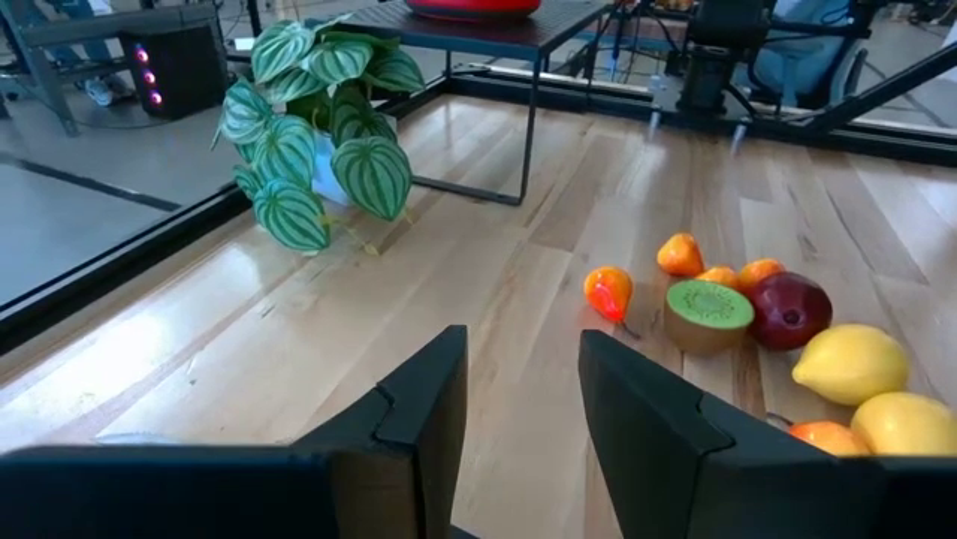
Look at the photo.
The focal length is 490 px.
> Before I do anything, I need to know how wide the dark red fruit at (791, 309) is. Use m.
It's about 0.047 m across.
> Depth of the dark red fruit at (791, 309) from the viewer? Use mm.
It's roughly 282 mm from the lens.
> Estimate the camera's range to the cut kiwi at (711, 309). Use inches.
Estimated at 11.2 in.
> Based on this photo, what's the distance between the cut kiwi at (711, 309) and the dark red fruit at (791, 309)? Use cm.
It's about 4.7 cm.
